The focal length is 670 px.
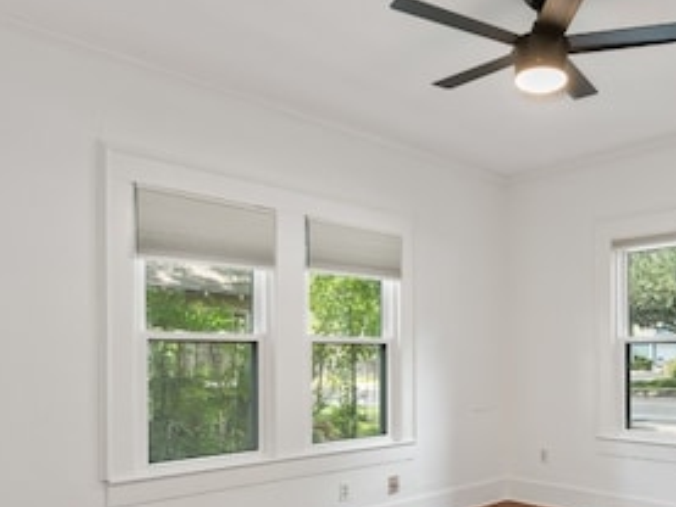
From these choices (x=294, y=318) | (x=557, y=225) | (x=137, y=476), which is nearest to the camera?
(x=137, y=476)

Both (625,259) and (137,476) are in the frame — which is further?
(625,259)

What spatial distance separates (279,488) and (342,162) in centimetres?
211

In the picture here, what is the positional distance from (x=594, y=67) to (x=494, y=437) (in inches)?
117

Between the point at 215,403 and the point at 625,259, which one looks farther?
the point at 625,259

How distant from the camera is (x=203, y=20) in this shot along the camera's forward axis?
3441mm

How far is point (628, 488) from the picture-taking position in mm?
4309

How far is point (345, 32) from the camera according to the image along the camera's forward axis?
11.2ft

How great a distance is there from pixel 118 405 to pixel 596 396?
3147mm

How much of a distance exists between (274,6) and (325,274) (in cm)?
173

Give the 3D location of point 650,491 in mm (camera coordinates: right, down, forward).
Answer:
(2154, 1643, 4162)

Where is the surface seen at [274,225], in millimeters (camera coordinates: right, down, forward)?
(-329, -141, 4245)

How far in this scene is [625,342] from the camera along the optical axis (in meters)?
4.58

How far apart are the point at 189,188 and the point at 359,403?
5.69 ft

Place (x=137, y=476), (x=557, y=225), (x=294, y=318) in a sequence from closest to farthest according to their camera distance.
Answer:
(x=137, y=476)
(x=294, y=318)
(x=557, y=225)

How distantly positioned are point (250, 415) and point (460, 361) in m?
1.71

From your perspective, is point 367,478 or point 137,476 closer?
point 137,476

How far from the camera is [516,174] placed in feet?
18.0

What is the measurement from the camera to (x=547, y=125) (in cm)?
435

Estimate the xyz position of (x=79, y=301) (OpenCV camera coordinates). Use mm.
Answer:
(-1175, 260, 3582)

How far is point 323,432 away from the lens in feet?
14.3

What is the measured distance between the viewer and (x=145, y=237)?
12.5 ft

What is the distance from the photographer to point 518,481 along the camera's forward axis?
5119 mm
